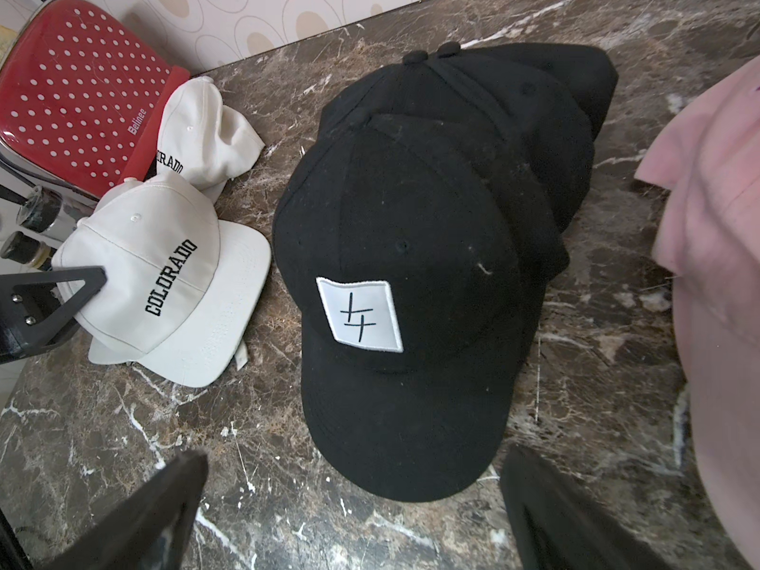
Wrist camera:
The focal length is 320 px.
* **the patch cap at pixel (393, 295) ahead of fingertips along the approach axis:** 9.1 cm
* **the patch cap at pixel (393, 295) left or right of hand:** right
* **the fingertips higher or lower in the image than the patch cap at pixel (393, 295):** lower
